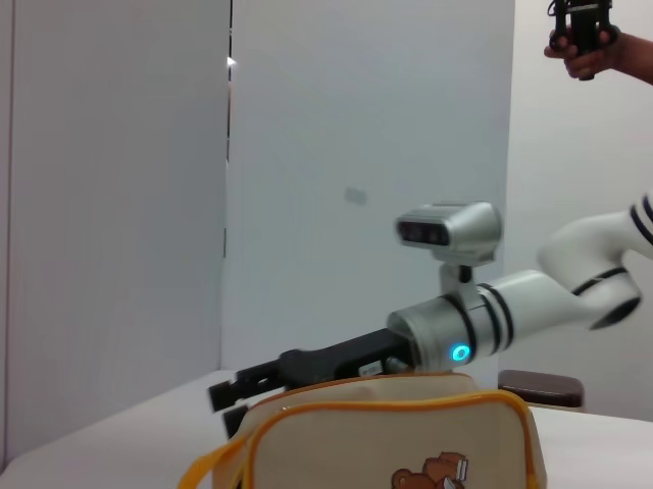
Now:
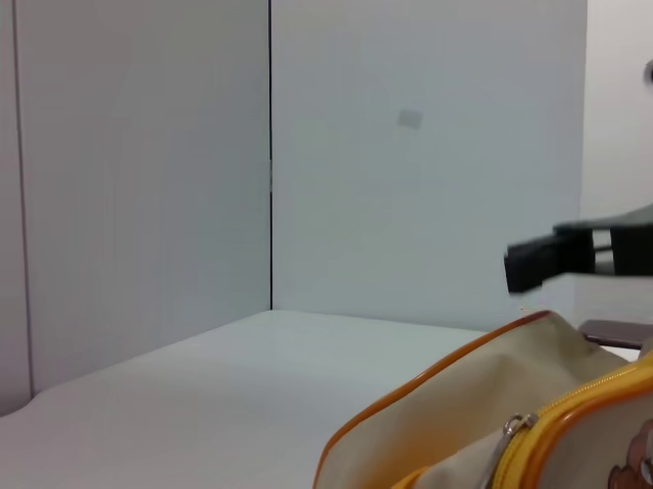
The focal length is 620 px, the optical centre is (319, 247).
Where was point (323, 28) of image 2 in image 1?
[278, 110]
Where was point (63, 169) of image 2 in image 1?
[44, 246]
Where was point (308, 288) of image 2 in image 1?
[257, 349]
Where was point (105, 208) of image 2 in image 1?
[78, 280]
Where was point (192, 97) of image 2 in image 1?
[158, 173]
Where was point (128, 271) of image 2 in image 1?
[95, 339]
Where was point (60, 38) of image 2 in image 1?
[48, 125]
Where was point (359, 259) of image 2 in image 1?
[307, 322]
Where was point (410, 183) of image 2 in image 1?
[355, 254]
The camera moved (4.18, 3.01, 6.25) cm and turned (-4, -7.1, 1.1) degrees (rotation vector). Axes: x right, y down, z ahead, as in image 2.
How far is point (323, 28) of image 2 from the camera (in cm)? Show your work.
Same point in image 1: (278, 110)
Lens distortion: small
Corrected for the turn = (278, 110) rotated by (4, 7.1, -1.1) degrees = (352, 64)
Parallax in y = 64 - 28 = 36 px
Pixels from centre = 64 - 247 = -183 px
Depth = (focal length × move down - pixels from centre × move ahead) / parallax = (620 × 3.01 - (-183) × 6.25) / 36 = (1866.2 - (-1143.75)) / 36 = 3009.95 / 36 = 83.6 cm
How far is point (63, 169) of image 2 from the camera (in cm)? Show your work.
Same point in image 1: (44, 246)
Lens distortion: small
Corrected for the turn = (44, 246) rotated by (4, 7.1, -1.1) degrees = (131, 208)
Parallax in x = 131 - 63 = 68 px
Pixels from centre = 131 - 319 = -188 px
Depth = (focal length × move right - pixels from centre × move ahead) / parallax = (620 × 4.18 - (-188) × 6.25) / 68 = (2591.6 - (-1175)) / 68 = 3766.6 / 68 = 55.4 cm
